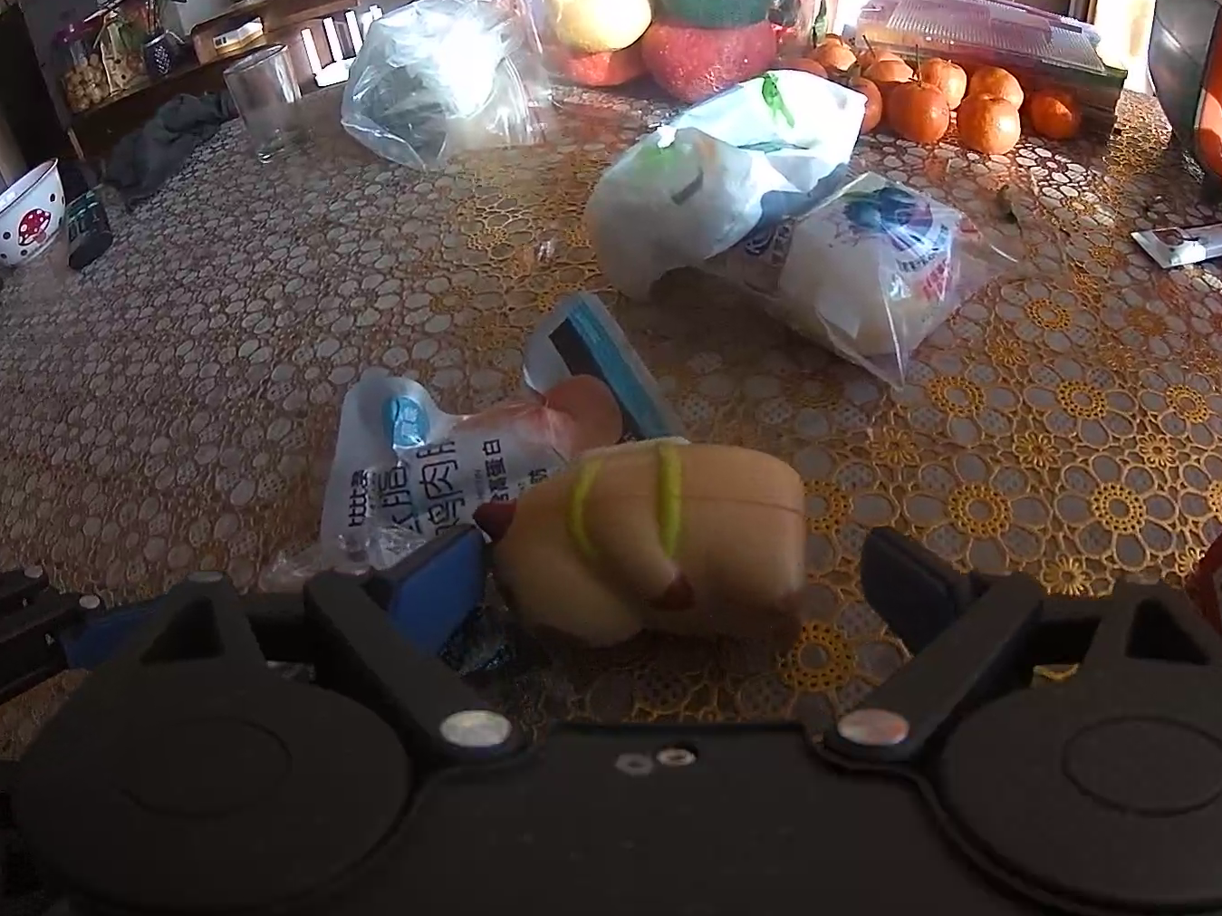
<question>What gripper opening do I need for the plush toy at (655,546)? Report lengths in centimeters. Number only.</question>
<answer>4</answer>
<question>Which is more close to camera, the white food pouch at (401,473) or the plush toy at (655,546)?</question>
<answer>plush toy</answer>
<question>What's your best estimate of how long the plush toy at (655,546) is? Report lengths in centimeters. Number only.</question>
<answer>6</answer>
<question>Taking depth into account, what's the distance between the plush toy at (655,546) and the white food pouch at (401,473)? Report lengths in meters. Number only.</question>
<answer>0.10</answer>
